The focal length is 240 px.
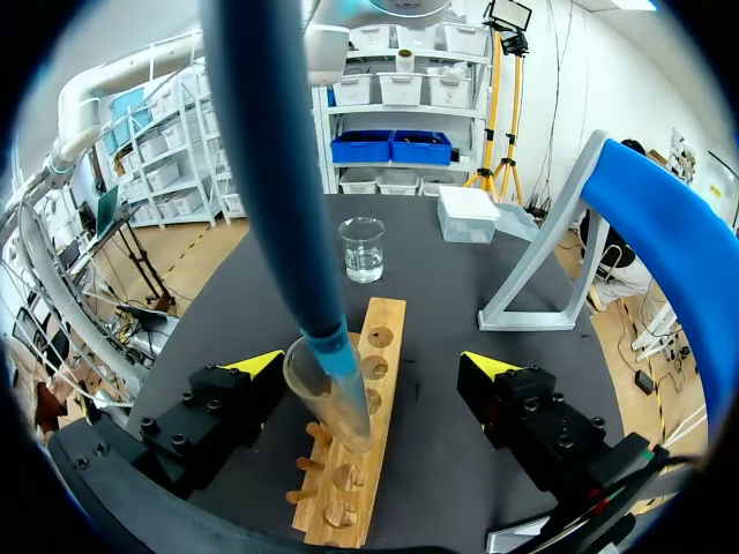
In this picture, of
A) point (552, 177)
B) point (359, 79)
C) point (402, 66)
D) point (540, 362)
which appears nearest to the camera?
point (540, 362)

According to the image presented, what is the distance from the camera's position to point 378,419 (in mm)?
148

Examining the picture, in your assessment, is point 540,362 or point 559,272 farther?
point 559,272

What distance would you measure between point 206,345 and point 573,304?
0.535 metres

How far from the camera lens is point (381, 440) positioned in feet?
0.452

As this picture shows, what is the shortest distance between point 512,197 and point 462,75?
1.368 metres

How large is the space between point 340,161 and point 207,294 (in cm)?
153.0

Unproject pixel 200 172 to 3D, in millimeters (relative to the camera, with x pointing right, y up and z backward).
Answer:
(-1930, 1078, -2045)

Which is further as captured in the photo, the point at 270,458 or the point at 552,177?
the point at 552,177

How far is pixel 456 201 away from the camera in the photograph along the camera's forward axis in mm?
448

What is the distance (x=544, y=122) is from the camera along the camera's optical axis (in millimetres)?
1549

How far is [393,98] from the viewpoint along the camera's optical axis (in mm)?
1289

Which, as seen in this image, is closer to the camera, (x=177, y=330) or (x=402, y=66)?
(x=177, y=330)

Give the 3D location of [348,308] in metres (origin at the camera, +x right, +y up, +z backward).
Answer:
(-0.037, -0.055, -0.341)

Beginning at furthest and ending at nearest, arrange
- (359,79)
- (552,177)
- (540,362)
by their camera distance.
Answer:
(552,177)
(359,79)
(540,362)

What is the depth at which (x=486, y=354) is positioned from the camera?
0.883ft

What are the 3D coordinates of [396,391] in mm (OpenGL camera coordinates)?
(25, -134, -243)

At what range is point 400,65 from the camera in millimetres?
1077

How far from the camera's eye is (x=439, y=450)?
0.614 feet

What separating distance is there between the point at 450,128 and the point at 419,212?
1814mm

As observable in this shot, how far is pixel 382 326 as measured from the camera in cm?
21.3

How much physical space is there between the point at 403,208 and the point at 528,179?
2.177m

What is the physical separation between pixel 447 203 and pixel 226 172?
2.239 metres
